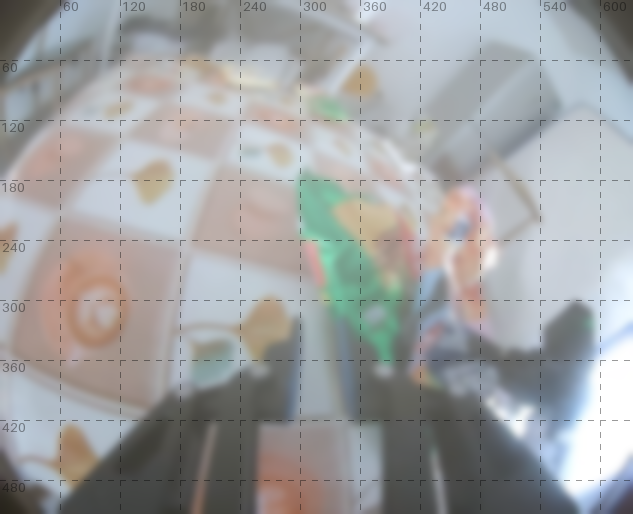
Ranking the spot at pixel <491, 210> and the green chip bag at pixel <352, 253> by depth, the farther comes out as the spot at pixel <491, 210>.
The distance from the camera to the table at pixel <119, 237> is 11.2 cm.
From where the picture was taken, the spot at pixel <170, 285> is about 11.8 cm away.
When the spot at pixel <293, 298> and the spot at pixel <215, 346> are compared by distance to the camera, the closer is the spot at pixel <215, 346>.
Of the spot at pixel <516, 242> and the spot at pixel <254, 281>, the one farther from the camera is the spot at pixel <516, 242>.
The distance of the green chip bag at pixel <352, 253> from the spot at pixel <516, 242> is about 156.4 cm.
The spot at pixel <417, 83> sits 152.7 cm from the camera.
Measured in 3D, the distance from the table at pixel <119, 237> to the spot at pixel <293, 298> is 12.1 cm.
